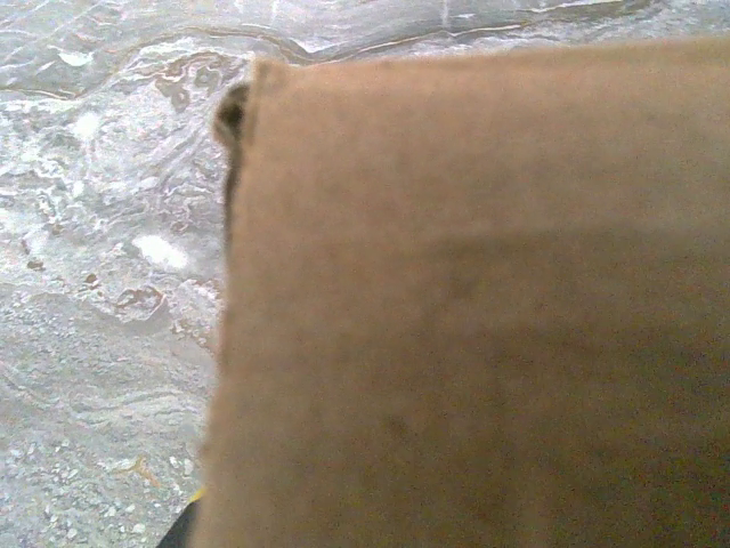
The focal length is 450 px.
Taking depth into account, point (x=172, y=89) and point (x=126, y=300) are 13.4 centimetres apart.
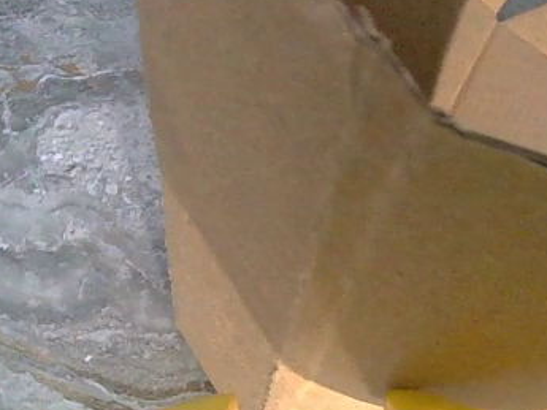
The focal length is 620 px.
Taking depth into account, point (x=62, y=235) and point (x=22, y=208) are 1.4 centimetres apart.
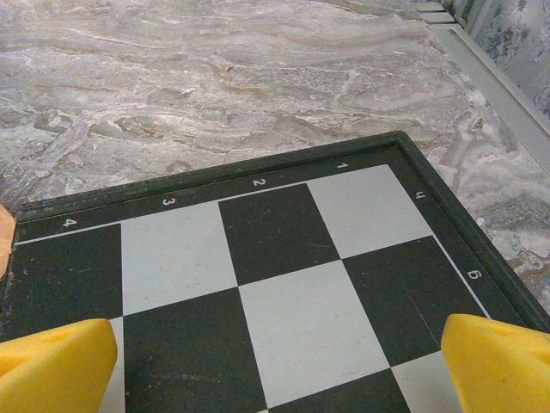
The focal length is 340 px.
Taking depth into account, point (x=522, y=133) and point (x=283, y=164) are 20.6 centimetres apart.
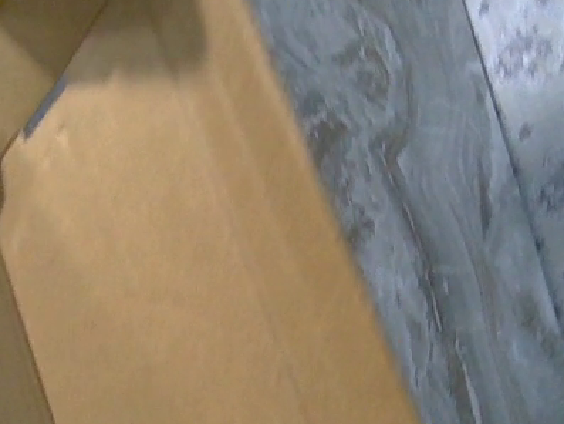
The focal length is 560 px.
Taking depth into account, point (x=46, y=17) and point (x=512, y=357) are 34.1 centimetres apart.
